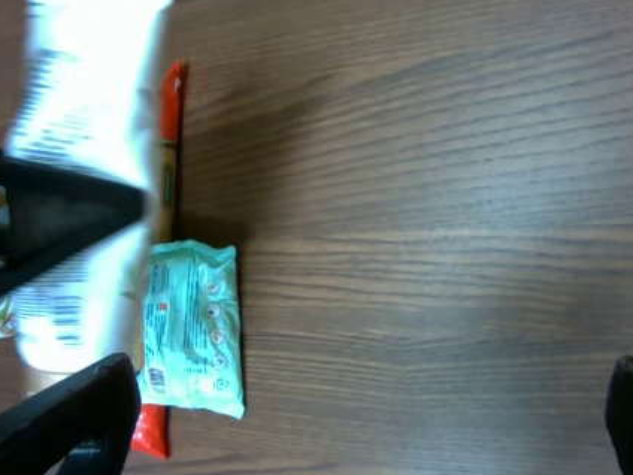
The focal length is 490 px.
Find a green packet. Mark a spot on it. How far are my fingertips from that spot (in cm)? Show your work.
Where the fingertips would meet: at (369, 382), depth ≈ 9.5 cm
Green packet: at (190, 377), depth ≈ 35.5 cm
Forward = object depth − fingertip depth = 35.5 − 9.5 = 26.0 cm
Right of the fingertips ≈ -13.3 cm
Down from the fingertips ≈ 9.3 cm
Distance = √(forward² + right² + down²) = √(26.0² + (-13.3)² + 9.3²) = 30.6 cm
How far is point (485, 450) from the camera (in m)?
0.32
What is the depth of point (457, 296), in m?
0.33
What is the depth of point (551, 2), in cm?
31.6
